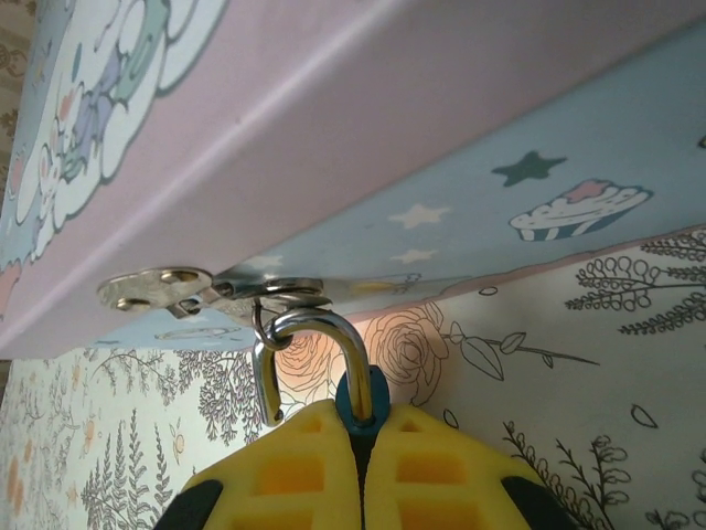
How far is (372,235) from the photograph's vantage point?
0.219ft

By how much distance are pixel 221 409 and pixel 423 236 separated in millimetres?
128

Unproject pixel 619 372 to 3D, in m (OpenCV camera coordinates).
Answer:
(0.046, 0.019, 0.075)

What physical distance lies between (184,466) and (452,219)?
16.7cm

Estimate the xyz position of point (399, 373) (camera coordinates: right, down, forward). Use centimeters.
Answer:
(1.1, 2.7, 10.8)

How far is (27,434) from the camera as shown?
380 millimetres

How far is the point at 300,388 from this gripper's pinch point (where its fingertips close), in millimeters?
44

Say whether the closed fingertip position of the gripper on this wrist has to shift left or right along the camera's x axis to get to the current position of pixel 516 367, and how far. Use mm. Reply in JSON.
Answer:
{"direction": "right", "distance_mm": 32}

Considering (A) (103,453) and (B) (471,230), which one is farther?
(A) (103,453)

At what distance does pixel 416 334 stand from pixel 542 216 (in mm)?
50

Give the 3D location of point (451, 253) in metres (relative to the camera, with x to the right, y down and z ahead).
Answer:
(0.017, -0.002, 0.077)

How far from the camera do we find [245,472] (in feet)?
0.214

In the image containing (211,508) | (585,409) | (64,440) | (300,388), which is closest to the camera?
(211,508)

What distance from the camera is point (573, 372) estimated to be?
0.080 m

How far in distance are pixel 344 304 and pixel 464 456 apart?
0.043 metres

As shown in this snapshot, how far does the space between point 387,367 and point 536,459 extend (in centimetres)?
4.1

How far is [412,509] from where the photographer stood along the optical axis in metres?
0.058

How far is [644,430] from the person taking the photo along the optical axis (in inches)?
2.80

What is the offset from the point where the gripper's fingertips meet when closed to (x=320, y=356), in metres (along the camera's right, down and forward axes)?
(-0.012, -0.008, 0.036)

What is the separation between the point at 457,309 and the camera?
0.100 m

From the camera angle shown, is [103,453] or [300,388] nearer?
[300,388]

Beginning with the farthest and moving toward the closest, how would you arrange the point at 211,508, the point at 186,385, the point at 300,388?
1. the point at 186,385
2. the point at 300,388
3. the point at 211,508

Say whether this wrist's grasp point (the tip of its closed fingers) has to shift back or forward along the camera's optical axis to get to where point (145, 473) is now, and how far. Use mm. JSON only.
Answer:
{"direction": "forward", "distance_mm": 108}

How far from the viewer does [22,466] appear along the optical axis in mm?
374

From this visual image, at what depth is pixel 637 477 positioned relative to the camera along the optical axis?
0.233 feet

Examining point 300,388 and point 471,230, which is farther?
point 300,388

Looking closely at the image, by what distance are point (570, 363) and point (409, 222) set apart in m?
0.045
